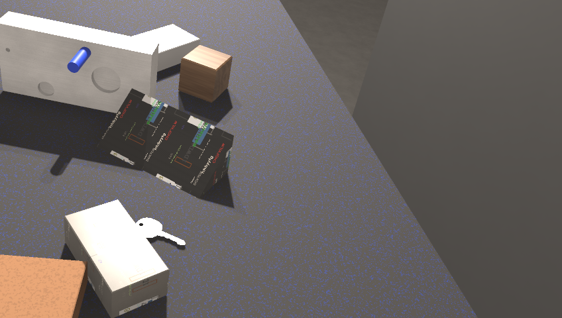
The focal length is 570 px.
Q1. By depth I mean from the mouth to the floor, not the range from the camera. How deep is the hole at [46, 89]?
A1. 0.5 cm

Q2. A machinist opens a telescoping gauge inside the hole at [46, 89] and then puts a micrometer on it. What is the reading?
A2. 1.9 cm

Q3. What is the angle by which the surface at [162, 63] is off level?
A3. 90°

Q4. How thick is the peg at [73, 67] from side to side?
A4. 1.2 cm

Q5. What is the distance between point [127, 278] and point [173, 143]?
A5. 19.3 cm

